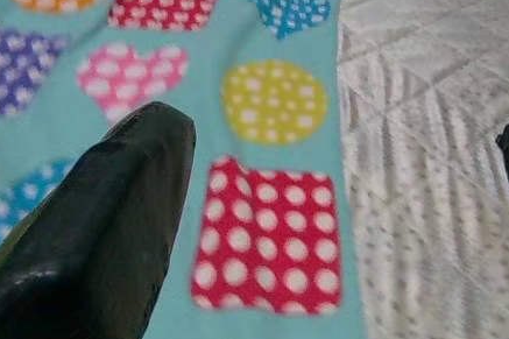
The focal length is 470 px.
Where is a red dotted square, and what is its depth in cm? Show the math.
Position in the image: (269, 242)
Opposite edges: (201, 232), (339, 240)
Apparent size = sqrt((339 - 201)^2 + (240 - 232)^2) = 138 px
Physical size: about 12.8 cm
Distance = focal length * physical size / apparent size = 470 * 12.8 / 138 = 43.6 cm
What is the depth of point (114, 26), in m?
0.610
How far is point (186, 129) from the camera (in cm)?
9.6
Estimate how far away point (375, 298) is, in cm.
41.8
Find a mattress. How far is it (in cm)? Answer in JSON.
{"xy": [500, 6], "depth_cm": 80.8}
